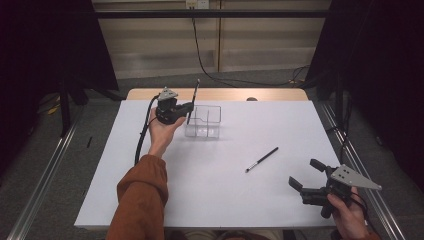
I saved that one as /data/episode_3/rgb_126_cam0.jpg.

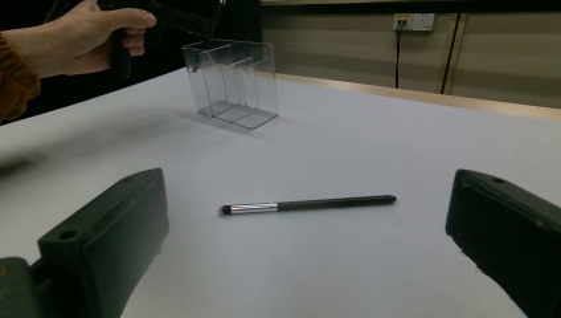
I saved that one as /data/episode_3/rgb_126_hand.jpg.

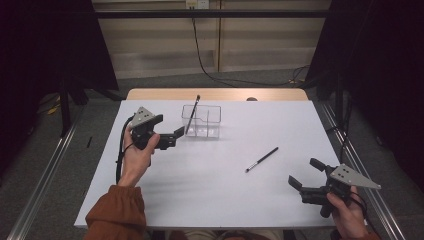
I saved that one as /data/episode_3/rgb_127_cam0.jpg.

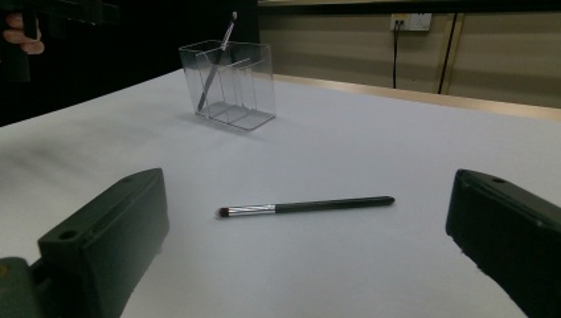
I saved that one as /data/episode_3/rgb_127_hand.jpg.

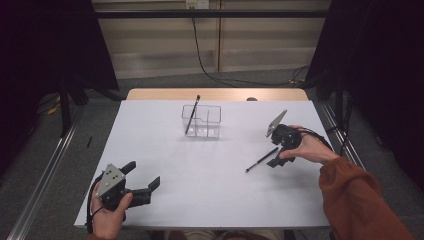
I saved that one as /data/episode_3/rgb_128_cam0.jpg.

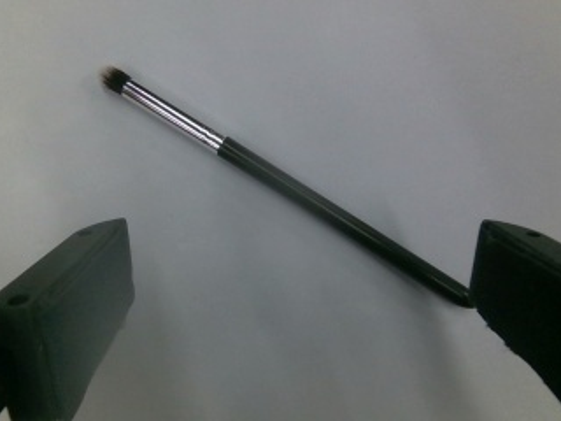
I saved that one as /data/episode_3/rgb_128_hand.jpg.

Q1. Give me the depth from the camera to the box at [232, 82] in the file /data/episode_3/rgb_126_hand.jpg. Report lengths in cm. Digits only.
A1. 36.6

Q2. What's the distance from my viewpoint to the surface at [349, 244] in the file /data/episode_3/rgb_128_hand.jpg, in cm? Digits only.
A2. 13.5

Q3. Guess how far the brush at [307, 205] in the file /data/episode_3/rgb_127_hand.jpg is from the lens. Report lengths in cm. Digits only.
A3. 24.7

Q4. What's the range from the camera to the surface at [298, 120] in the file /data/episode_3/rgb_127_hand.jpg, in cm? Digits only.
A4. 40.2

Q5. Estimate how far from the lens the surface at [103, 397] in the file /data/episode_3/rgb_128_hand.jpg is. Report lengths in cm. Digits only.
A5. 13.2

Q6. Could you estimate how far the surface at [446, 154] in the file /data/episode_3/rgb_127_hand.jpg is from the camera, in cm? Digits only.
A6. 30.1

